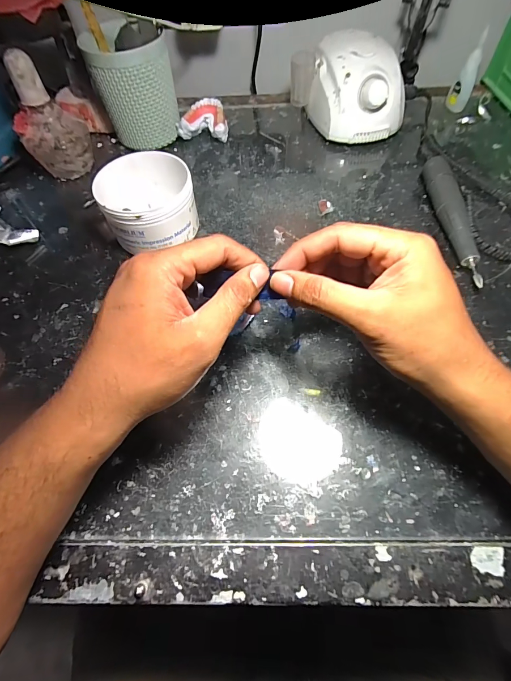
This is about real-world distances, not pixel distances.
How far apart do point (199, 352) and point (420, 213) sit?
1.065 ft

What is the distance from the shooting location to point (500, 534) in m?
0.217

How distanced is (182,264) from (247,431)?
0.138 meters

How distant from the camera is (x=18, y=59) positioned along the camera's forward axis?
0.328 m

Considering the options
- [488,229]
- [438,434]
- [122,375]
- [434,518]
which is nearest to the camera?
[122,375]

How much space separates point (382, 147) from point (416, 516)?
0.433 metres

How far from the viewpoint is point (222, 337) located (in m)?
0.184

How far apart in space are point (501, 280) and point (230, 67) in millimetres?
486

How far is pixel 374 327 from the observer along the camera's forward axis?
0.605 ft

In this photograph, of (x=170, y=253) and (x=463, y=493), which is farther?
(x=463, y=493)

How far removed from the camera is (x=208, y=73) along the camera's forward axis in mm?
506

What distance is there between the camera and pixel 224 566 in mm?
213

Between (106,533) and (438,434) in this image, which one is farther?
(438,434)

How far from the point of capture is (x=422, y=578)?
8.11 inches

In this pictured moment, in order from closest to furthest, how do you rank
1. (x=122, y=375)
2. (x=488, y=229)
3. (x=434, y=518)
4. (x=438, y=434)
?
(x=122, y=375) < (x=434, y=518) < (x=438, y=434) < (x=488, y=229)

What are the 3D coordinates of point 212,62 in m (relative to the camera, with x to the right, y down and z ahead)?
(-0.065, -0.419, 0.497)

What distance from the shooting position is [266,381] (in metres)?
0.274

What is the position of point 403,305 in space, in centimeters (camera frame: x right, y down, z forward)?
(8.1, -1.9, 18.1)

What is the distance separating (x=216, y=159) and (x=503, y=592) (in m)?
0.501

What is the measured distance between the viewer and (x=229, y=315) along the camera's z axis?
186 millimetres

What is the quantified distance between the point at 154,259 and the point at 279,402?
150 millimetres

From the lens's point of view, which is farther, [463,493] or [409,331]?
[463,493]

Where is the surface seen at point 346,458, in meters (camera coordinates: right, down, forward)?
(0.067, 0.087, 0.242)
